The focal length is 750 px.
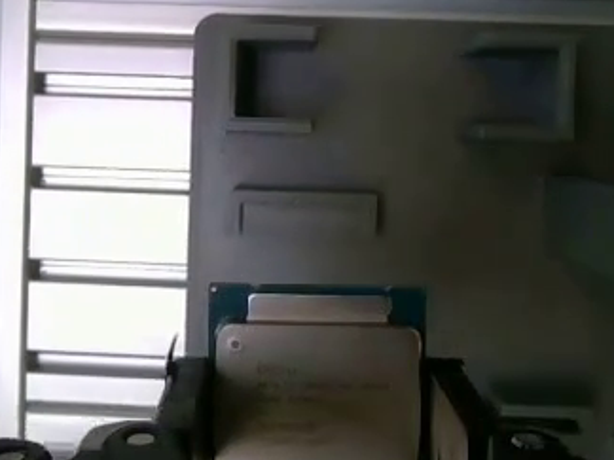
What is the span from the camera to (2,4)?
0.980 feet

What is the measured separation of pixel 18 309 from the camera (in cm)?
31.6

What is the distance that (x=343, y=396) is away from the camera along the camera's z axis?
160mm

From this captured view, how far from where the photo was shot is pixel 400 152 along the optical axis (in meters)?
0.306

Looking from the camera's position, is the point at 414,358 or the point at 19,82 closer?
the point at 414,358

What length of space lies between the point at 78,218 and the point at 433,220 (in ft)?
0.485

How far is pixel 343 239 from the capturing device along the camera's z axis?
30.8 cm

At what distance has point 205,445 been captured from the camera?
0.151m

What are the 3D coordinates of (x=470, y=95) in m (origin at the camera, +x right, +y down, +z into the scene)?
(0.066, -0.055, 0.304)

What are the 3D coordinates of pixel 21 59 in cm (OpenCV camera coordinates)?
(-12.0, -7.1, 30.2)

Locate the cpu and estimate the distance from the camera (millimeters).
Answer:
(317, 421), 160 millimeters

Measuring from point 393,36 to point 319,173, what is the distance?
2.48 inches

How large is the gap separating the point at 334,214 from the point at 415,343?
0.465ft

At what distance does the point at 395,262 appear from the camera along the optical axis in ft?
1.025

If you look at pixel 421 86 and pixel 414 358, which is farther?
pixel 421 86

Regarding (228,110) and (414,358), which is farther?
(228,110)

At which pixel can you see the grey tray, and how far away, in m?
[465, 167], 0.309 m

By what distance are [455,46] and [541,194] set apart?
69 mm

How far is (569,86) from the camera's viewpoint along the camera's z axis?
10.55 inches
